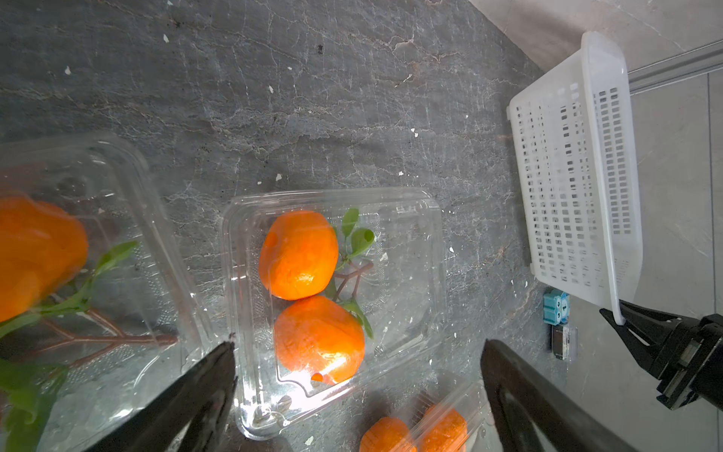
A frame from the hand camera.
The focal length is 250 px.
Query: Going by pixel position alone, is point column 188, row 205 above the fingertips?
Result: Yes
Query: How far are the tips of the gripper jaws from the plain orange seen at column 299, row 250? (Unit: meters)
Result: Around 0.086 metres
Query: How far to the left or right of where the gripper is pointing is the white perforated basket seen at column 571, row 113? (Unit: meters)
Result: Right: 0.277 metres
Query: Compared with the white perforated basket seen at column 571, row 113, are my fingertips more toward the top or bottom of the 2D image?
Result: Bottom
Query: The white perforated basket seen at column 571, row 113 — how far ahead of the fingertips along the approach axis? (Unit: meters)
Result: Around 0.291 metres
